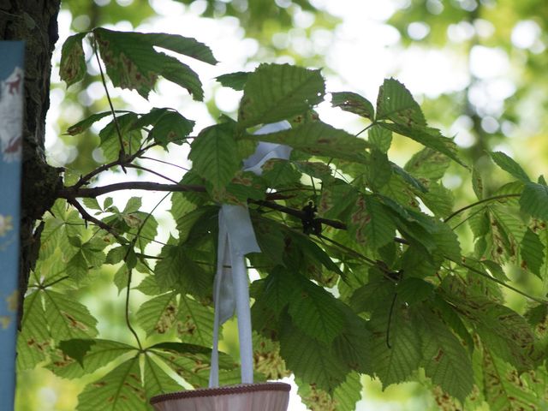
2 meters — is the hanging planter rim at (222, 391) closer than that to the camera? Return a boolean. Answer: True
Tell me the distance from the viewpoint to the palmate leaf at (149, 62). In metres, please. Digits only. Answer: 1.22
If you measured straight from the hanging planter rim at (222, 391) to the green leaf at (318, 141) with a ruler, what would you get? In metres, please. Digits only. Answer: 0.28
Let me know the depth of the green leaf at (318, 141). In metres, please. Digits only. Answer: 1.11
Give the depth of the thin twig at (112, 107) relative to the camera. In metres, please. Digits only. Answer: 1.21
Estimate the camera's range to the white ribbon at (235, 262). In metres, please. Digits only. Answer: 1.22
